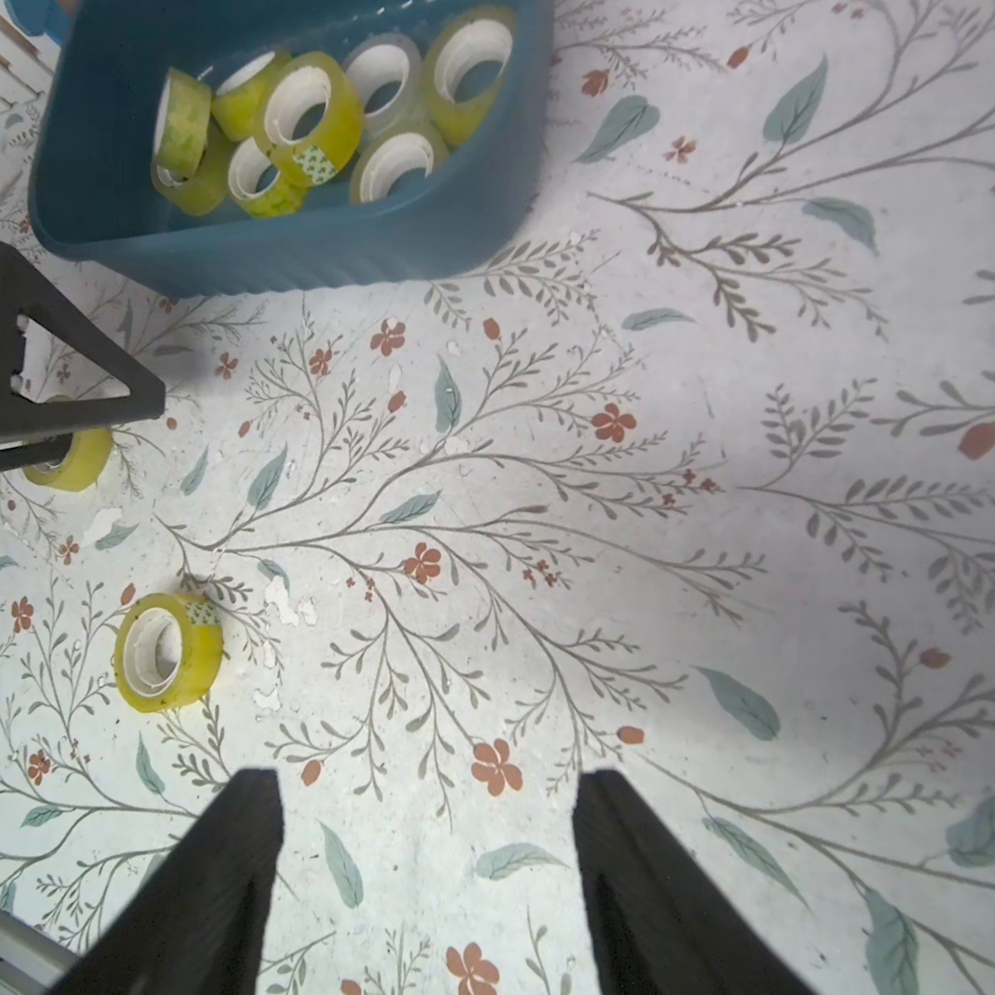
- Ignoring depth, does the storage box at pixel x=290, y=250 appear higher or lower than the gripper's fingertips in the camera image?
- In the camera image, the storage box at pixel x=290, y=250 appears higher than the gripper's fingertips.
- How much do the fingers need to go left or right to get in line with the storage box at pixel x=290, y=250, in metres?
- Maybe 0.053 m left.
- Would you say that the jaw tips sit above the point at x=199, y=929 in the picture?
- Yes.
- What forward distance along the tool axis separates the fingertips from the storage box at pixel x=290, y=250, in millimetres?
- 167 mm more.
